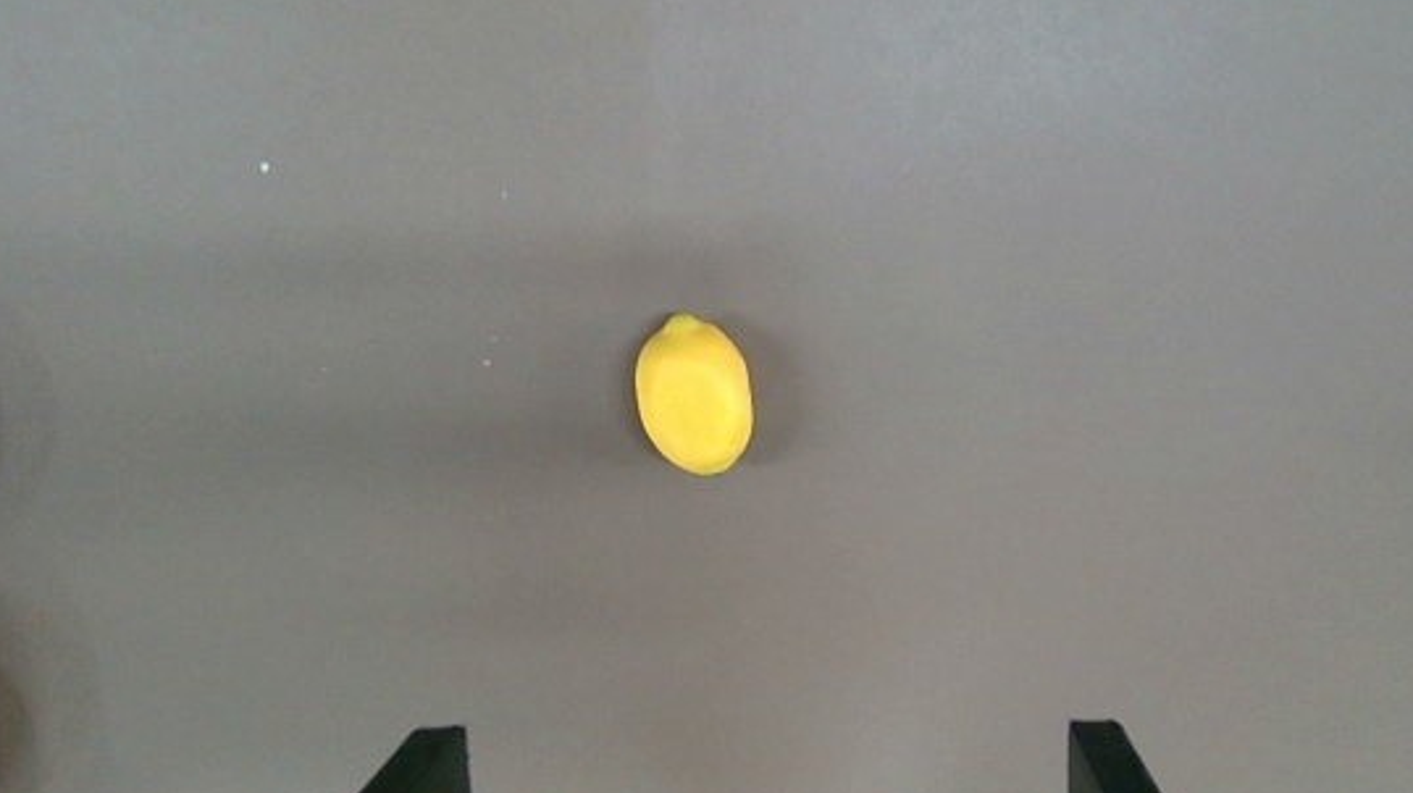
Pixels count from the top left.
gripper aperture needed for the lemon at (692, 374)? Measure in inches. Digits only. 2.4
